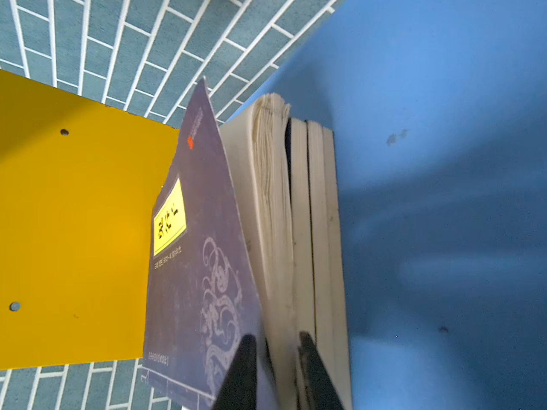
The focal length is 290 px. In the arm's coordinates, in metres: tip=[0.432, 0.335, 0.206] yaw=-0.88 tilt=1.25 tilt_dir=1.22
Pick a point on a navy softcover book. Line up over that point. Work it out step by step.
Navy softcover book: at (202, 294)
Spot straight below the gripper: (268, 348)
Gap right in the image ≈ -0.045 m
Gap up in the image ≈ 0.021 m
Image right, in the arm's axes = (cos(yaw), sin(yaw)) = (cos(-0.88), sin(-0.88)) = (0.637, -0.771)
Image up, in the arm's axes = (-sin(yaw), cos(yaw)) = (0.771, 0.637)
Move = gap right × image right + gap up × image up = -0.045 × (0.637, -0.771) + 0.021 × (0.771, 0.637) = (-0.012, 0.048) m
Goal = tip + move = (0.432, 0.335) + (-0.012, 0.048) = (0.420, 0.383) m
Length of the move = √((-0.012)² + 0.048²) = 0.049 m
Lined up to begin with (within 0.02 m)? 0.049 ≥ 0.02, so no
